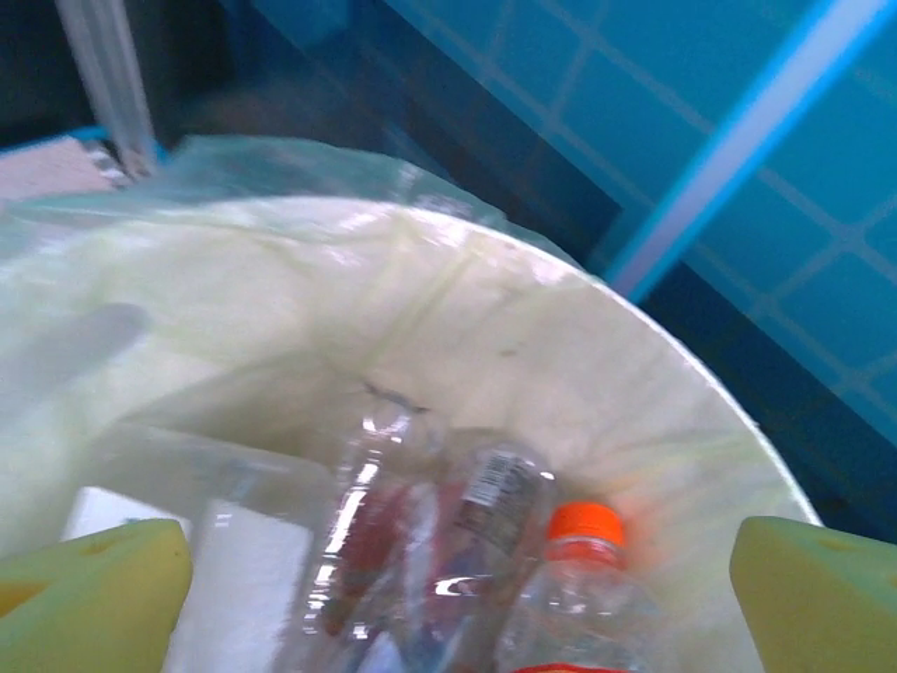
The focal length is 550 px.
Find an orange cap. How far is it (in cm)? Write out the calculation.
Position in the image: (582, 526)
Edge pixels: (551, 519), (624, 526)
Size in pixels = √((624 − 551)² + (526 − 519)²) = 73 px
Actual size ≈ 2.9 cm
Distance from the camera = focal length × actual size / size in pixels = 550 × 2.9 / 73 = 21.8 cm
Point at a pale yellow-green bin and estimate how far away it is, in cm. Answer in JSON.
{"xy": [463, 323], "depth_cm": 21.1}
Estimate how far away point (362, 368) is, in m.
0.238
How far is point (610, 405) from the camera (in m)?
0.205
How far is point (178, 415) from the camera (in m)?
0.214
